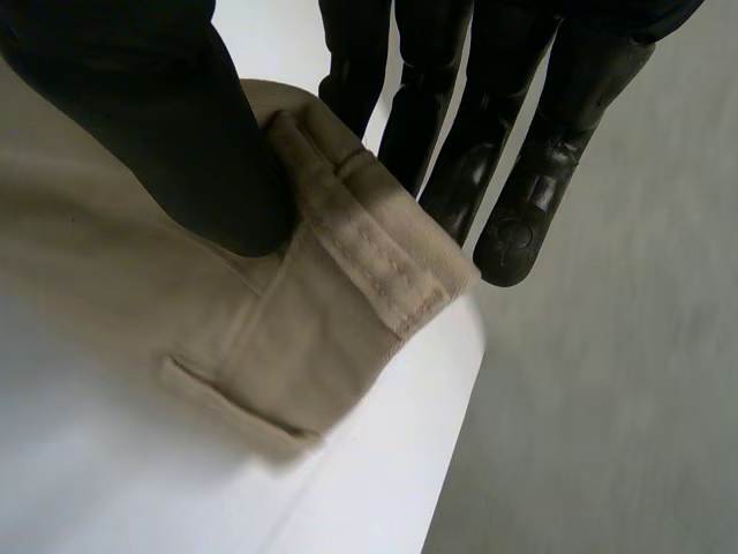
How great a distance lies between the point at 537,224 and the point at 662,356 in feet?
2.010

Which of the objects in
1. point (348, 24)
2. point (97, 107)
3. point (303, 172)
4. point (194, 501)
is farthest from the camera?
point (194, 501)

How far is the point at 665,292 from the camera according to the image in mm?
578

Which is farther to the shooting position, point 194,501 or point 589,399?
point 589,399

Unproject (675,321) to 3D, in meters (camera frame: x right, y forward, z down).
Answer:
(0.402, 0.583, 0.062)

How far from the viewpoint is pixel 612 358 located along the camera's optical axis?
24.66 inches

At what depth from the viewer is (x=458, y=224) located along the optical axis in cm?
12.7

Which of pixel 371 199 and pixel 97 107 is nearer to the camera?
pixel 97 107

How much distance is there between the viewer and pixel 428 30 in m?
0.123

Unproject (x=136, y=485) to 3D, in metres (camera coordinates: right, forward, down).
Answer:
(-0.102, 0.201, 0.095)

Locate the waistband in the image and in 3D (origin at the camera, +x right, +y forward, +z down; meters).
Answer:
(369,261), at (0.001, 0.112, -0.003)

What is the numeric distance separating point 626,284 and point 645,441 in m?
0.236

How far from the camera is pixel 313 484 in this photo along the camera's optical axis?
29.4 centimetres

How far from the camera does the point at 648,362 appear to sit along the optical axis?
61.0 centimetres

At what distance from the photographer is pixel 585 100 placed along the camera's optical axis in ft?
0.354

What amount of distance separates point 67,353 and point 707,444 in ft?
2.462

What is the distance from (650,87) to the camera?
1.722 ft

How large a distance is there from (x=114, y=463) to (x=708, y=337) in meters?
0.665
